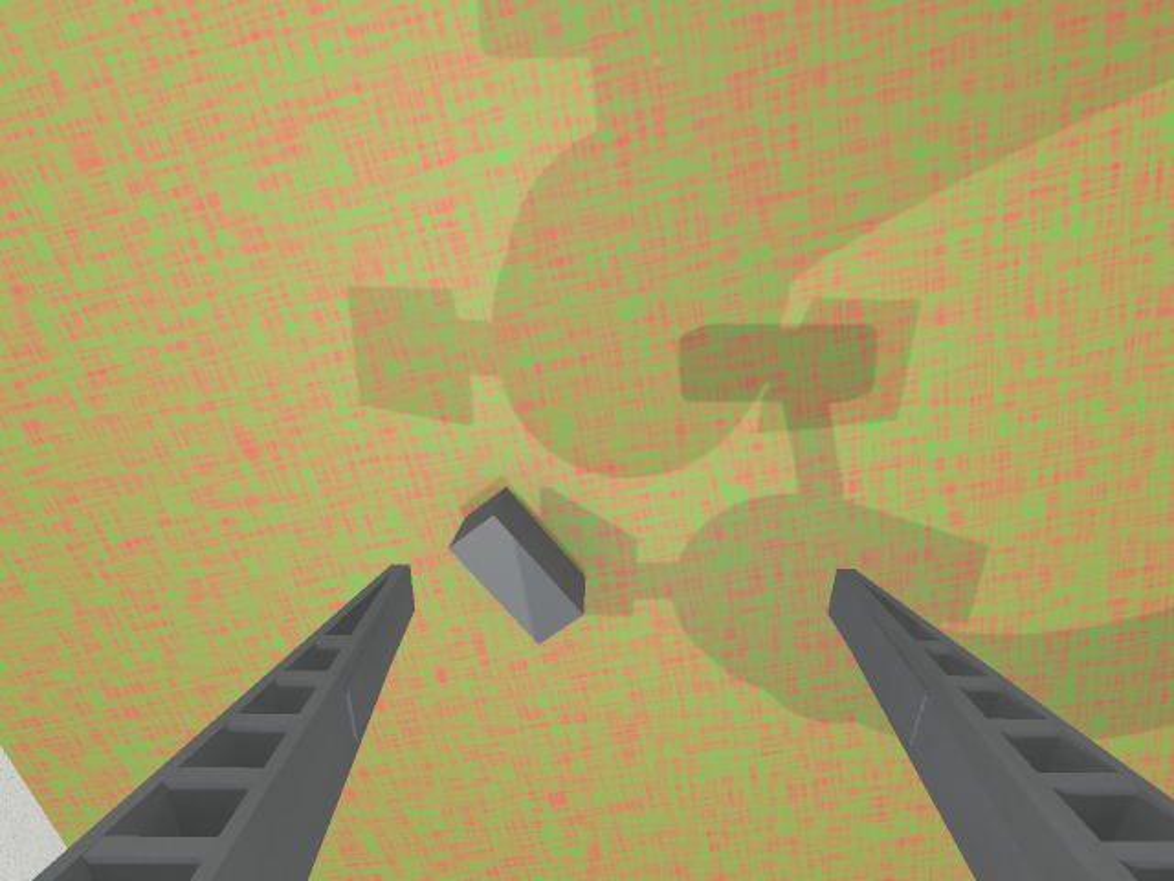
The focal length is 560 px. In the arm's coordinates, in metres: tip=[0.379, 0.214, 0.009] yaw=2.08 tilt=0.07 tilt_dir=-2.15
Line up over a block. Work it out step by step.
Block: at (521, 566)
Spot straight below the gripper: (614, 458)
Offset right in the picture ≈ -0.033 m
Offset up in the picture ≈ -0.032 m
Picture right, in the arm's axes = (cos(yaw), sin(yaw)) = (cos(2.08), sin(2.08)) = (-0.487, 0.873)
Picture up, in the arm's axes = (-sin(yaw), cos(yaw)) = (-0.873, -0.487)
Move = offset right · picture right + offset up · picture up = -0.033 · (-0.487, 0.873) + (-0.032) · (-0.873, -0.487) = (0.044, -0.013) m
Target = tip + move = (0.379, 0.214) + (0.044, -0.013) = (0.423, 0.201) m
Distance to move = √(0.044² + (-0.013)²) = 0.046 m
Lined up before the move (within 0.02 m)? 0.046 ≥ 0.02, so no
